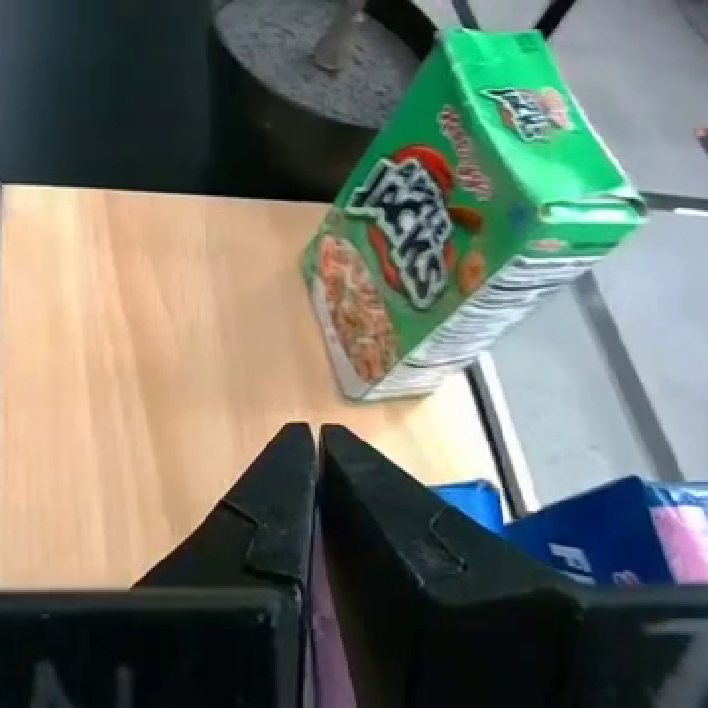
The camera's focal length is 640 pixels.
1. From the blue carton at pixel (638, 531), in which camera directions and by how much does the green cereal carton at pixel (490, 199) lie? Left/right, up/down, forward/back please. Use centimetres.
left 1.8, up 8.3 and forward 4.2
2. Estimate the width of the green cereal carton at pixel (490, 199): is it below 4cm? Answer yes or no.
No.
